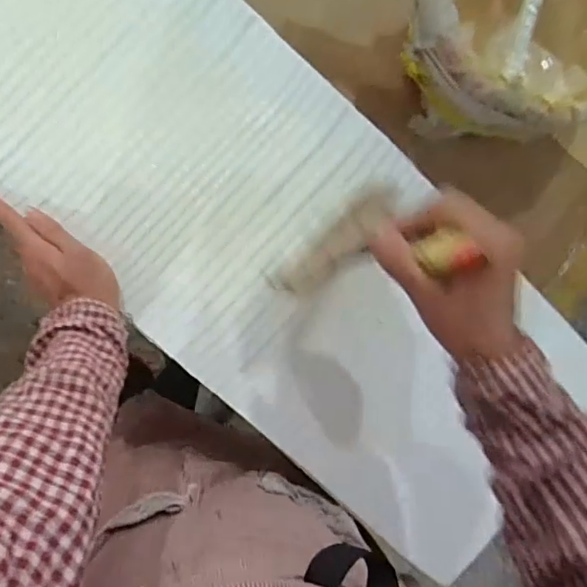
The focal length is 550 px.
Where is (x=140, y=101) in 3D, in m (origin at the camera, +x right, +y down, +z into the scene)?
(-0.143, -0.179, 0.491)

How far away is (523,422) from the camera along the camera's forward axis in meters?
0.344

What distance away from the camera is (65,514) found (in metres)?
0.282

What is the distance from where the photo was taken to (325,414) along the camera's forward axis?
1.785ft

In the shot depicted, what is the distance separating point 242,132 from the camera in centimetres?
50.5

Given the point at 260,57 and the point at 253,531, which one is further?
the point at 260,57

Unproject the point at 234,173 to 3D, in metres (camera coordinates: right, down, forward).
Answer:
(-0.056, -0.113, 0.507)

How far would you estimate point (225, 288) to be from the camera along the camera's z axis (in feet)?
1.677

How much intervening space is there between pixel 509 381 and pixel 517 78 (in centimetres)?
27.7

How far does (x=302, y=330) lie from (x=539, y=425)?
0.236 metres

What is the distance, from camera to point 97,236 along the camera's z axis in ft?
1.598

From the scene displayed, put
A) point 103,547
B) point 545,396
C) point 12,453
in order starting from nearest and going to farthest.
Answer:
point 12,453 < point 545,396 < point 103,547

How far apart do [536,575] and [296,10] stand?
63.3 centimetres

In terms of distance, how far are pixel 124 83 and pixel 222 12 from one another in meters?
0.115

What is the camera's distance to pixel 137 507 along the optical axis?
497 millimetres

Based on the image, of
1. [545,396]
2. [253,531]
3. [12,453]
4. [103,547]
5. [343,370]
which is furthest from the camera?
[343,370]

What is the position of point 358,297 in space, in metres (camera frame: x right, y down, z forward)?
(0.061, 0.003, 0.528)

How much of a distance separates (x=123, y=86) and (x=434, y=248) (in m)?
0.330

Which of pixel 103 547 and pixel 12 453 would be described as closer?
pixel 12 453

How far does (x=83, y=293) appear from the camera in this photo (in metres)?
0.474

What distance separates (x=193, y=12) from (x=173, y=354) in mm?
322

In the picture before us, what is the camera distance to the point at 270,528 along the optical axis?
437 mm

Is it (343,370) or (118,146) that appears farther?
(343,370)
